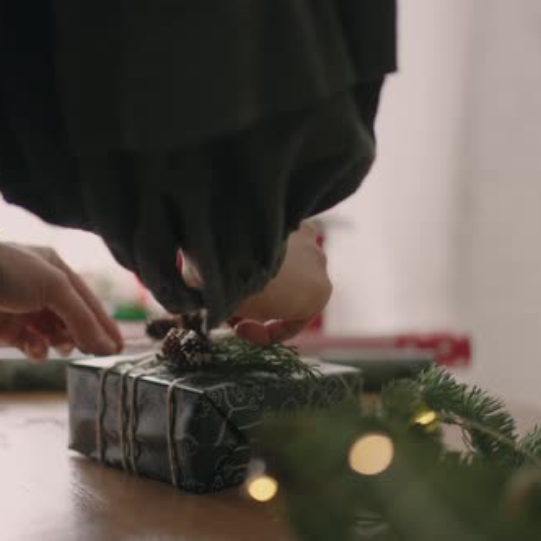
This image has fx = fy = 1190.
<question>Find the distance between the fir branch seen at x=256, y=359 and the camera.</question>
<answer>90.9 cm</answer>
